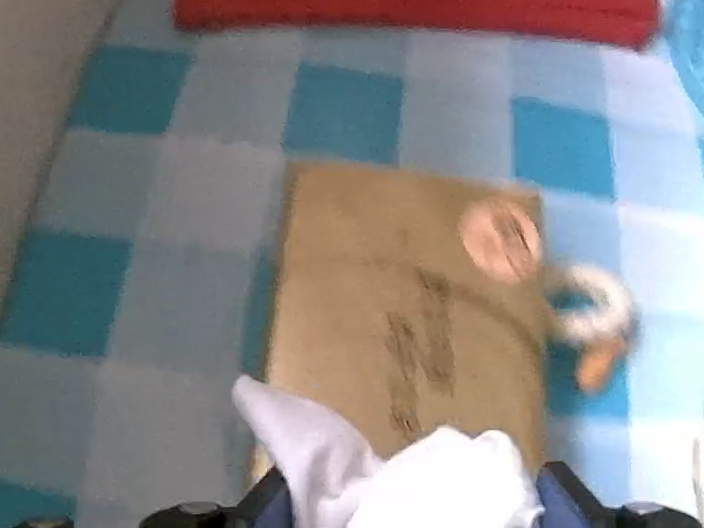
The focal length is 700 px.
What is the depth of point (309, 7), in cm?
33.1
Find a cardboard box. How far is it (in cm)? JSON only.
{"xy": [413, 318], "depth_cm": 21.9}
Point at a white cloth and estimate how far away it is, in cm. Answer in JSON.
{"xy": [455, 503], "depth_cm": 13.0}
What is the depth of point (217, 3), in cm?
32.3
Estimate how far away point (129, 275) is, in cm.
27.1
